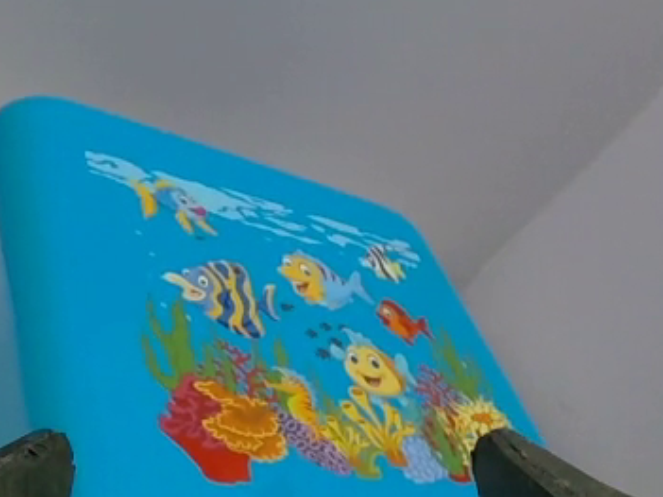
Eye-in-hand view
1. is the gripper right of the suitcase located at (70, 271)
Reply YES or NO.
YES
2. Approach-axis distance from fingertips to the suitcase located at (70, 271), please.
About 0.184 m
